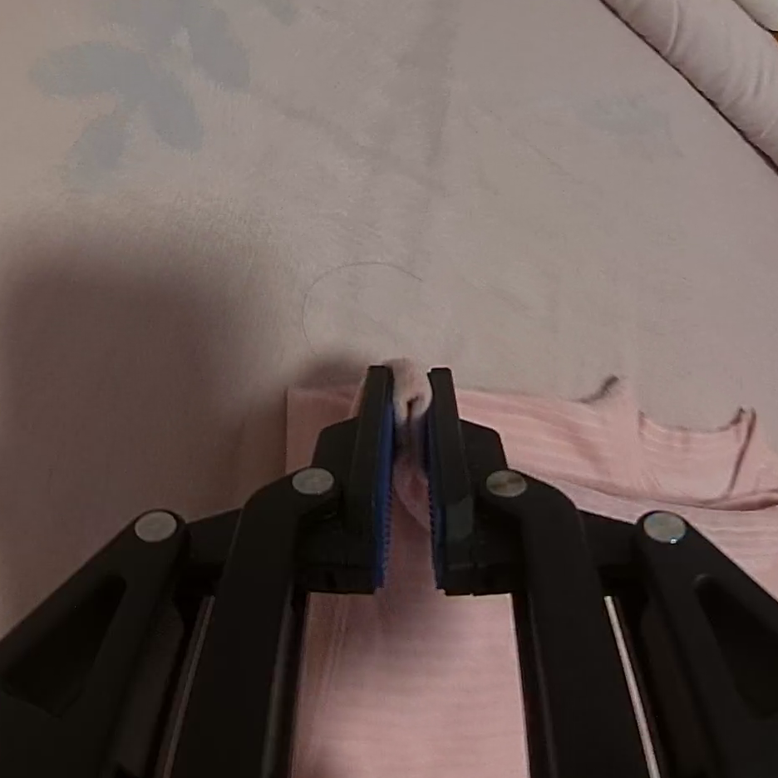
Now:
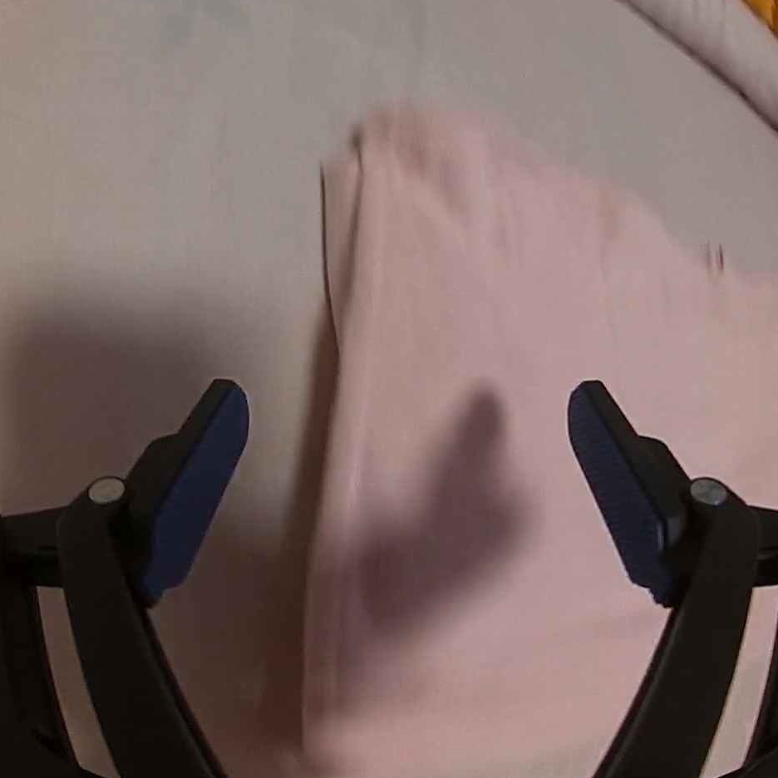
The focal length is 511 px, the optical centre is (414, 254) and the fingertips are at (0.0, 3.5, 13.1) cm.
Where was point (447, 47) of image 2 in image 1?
[469, 159]
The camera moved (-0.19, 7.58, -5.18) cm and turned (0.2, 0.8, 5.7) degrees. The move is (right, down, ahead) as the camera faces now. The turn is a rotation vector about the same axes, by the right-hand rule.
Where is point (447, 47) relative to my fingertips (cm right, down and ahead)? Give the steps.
In image 1: (469, 159)
Lens distortion: too large to triangulate
Depth ≈ 27.0 cm
Right of the camera ≈ 1.9 cm
Down from the camera ≈ -11.6 cm
Offset = (right, down, depth) - fingertips = (1.9, -11.6, 27.0) - (0.0, 3.5, 13.1) = (1.9, -15.1, 13.9) cm
Would the fingertips close on that exact spot? no
